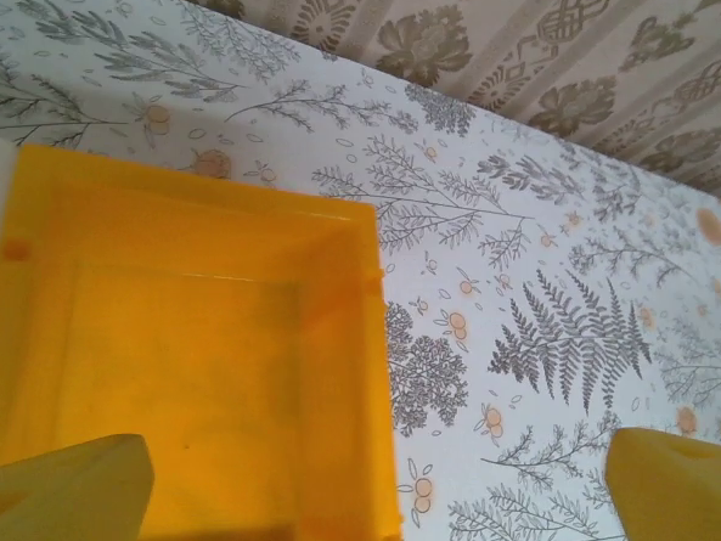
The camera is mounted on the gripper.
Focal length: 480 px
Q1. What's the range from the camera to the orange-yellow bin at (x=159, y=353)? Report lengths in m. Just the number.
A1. 0.209

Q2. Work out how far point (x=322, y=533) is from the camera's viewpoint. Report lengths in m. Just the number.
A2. 0.187

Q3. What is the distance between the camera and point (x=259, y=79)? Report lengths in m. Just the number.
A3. 0.284

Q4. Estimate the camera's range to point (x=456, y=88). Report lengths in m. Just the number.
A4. 0.355

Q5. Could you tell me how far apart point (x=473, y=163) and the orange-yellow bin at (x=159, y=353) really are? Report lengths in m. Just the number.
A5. 0.241

